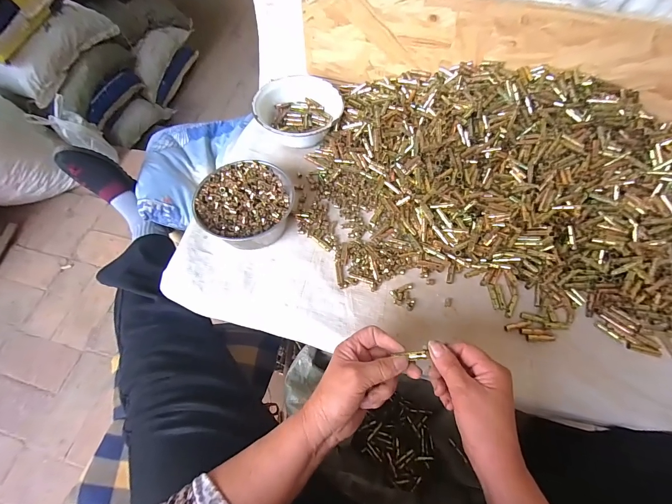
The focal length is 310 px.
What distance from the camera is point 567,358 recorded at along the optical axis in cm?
45.3

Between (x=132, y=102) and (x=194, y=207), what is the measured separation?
1274 millimetres

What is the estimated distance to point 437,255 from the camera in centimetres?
51.2

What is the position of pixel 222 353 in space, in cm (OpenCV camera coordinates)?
(-18.3, 16.3, 50.5)

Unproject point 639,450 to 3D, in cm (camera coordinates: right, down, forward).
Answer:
(39.2, 25.6, 40.7)

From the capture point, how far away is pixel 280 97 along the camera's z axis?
0.679 metres

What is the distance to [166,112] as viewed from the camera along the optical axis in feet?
5.324

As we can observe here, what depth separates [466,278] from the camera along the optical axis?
0.504 meters

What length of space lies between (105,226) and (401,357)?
1.160 metres

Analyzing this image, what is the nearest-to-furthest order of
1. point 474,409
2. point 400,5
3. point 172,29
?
point 474,409 < point 400,5 < point 172,29

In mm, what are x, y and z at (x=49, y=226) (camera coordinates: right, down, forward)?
(-999, -90, 1096)

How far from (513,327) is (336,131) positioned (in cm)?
46.8

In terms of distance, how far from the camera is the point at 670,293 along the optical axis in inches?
18.19

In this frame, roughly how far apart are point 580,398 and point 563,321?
0.341 ft

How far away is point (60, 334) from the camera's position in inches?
35.36

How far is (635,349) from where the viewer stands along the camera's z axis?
0.442 meters

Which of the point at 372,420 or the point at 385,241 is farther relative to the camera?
the point at 372,420

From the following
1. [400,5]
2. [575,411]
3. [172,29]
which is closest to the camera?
[575,411]

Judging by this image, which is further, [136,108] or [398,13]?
[136,108]

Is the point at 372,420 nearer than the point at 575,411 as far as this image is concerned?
No

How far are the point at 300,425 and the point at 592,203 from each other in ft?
1.877

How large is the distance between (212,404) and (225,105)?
1.670m

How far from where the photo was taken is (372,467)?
541 mm
